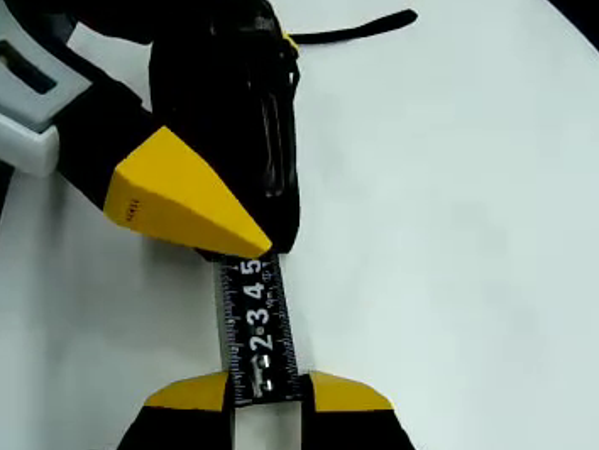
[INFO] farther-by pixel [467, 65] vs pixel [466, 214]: 50 mm.
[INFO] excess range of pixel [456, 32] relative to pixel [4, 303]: 96 mm.
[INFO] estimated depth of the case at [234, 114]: 110 mm.
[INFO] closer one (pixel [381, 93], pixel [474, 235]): Pixel [474, 235].
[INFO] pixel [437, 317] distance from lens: 144 mm.
